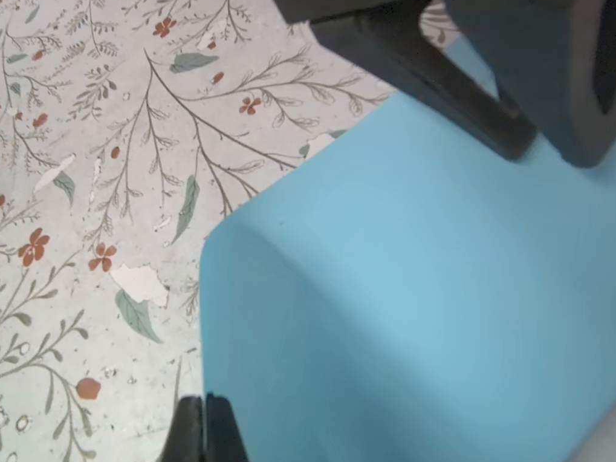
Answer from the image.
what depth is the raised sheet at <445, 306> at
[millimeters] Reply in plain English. Measured from the camera, the raised sheet at <445, 306> is 142 millimeters away.
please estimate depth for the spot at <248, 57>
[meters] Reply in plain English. The camera sees the spot at <248, 57> at a depth of 0.223 meters.
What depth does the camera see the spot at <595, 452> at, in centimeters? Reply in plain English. From the lens, the spot at <595, 452> is about 12.9 centimeters away.
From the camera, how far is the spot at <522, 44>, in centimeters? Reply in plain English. From the viewpoint of this photo, the spot at <522, 44> is 8.6 centimeters away.
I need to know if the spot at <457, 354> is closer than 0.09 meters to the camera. No.
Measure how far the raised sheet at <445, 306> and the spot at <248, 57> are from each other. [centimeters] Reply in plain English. The segment joining the raised sheet at <445, 306> and the spot at <248, 57> has a length of 15.8 centimeters.
